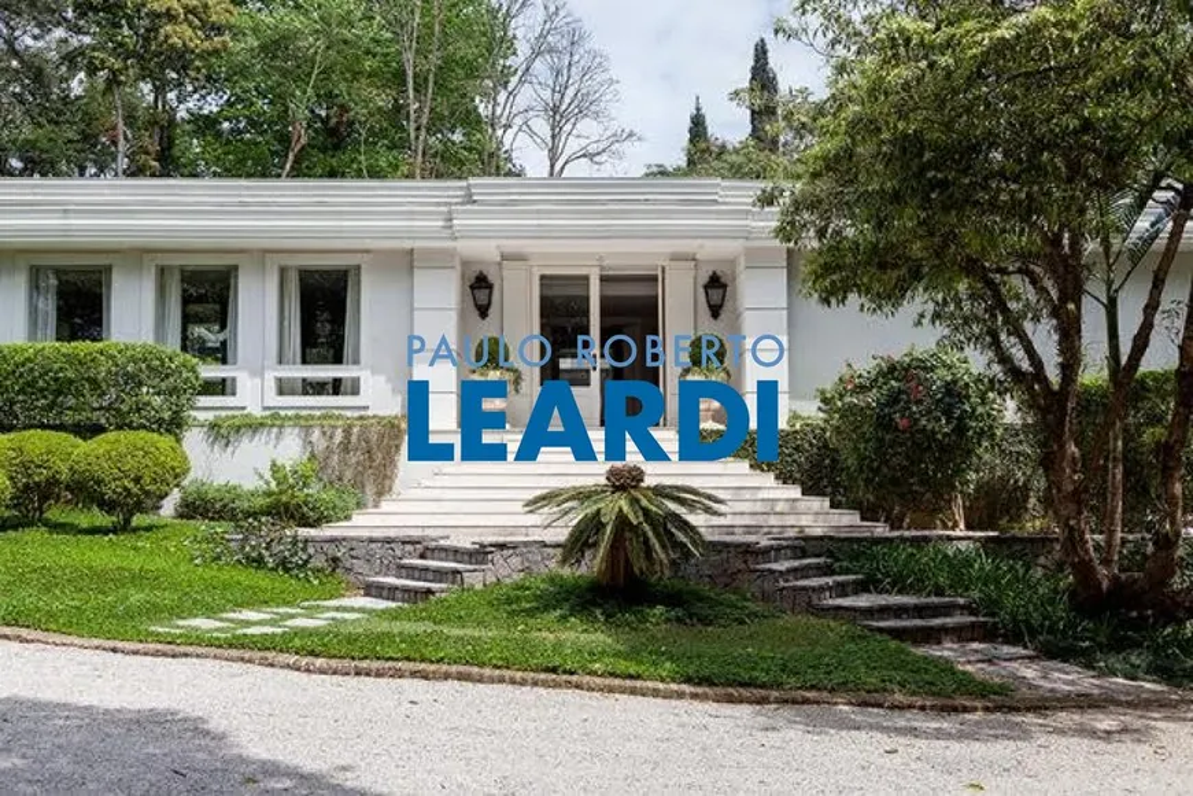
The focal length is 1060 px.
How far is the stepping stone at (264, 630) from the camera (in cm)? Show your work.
Edge pixels: (236, 630), (288, 630)
Actual size ≈ 36.8 cm
Size in the image = 288 - 236 = 52 px
Distance = focal length × actual size / size in the image = 1060 × 36.8 / 52 = 750.2 cm
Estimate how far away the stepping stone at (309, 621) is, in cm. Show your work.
Edge pixels: (282, 623), (330, 623)
Actual size ≈ 35.9 cm
Size in the image = 330 - 282 = 48 px
Distance = focal length × actual size / size in the image = 1060 × 35.9 / 48 = 792.8 cm
